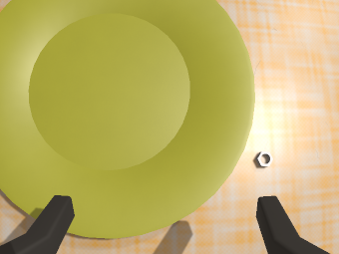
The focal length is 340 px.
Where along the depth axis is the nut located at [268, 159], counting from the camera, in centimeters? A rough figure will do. About 22 cm
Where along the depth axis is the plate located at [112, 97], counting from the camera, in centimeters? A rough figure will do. About 21 cm
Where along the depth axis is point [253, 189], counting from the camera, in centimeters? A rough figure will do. About 21 cm
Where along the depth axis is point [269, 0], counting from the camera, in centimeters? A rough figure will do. About 24 cm
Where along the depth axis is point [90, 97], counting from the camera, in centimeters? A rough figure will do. About 21 cm
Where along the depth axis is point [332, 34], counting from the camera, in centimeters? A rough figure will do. About 24 cm
